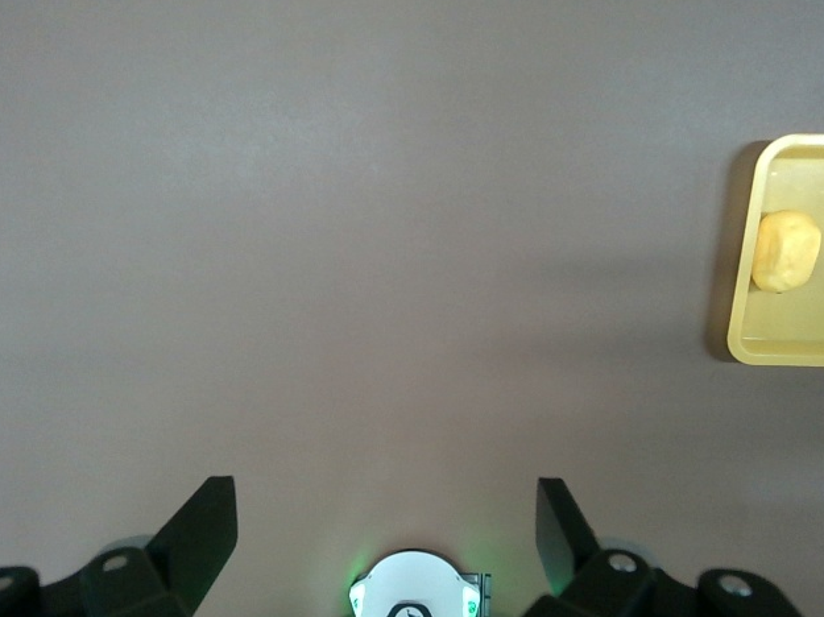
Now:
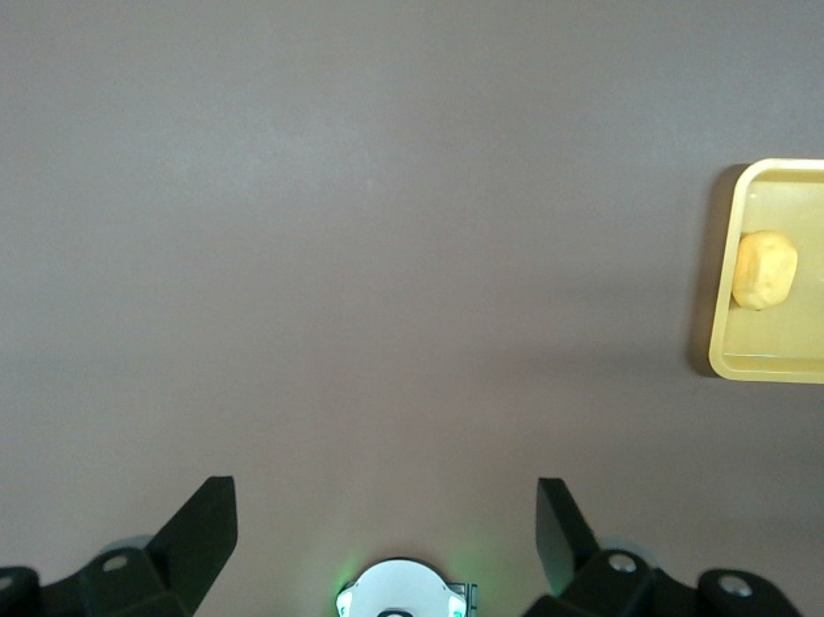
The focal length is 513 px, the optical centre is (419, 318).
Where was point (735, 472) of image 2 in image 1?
[752, 458]
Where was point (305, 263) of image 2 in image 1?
[310, 252]
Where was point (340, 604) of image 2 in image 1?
[353, 596]
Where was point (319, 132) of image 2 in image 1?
[322, 115]
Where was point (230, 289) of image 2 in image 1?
[233, 281]
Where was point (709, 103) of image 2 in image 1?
[729, 77]
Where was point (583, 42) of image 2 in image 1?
[596, 15]
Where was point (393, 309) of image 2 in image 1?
[402, 298]
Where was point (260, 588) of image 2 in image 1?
[272, 582]
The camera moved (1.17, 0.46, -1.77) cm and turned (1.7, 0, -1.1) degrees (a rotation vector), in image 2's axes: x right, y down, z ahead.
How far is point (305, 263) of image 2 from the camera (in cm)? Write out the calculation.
Same point in image 1: (310, 252)
Lens distortion: small
With the camera's turn undone = (310, 252) rotated by (-1.7, 0, 1.1) degrees = (312, 265)
Parallax in x = 312 - 305 = 7 px, too small to triangulate
Depth by eye ≈ 63.2 cm
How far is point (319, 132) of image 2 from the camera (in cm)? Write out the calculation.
Same point in image 1: (322, 115)
Lens distortion: small
With the camera's turn undone = (322, 115) rotated by (-1.7, 0, 1.1) degrees = (327, 131)
Parallax in x = 327 - 319 = 8 px, too small to triangulate
Depth by eye ≈ 59.7 cm
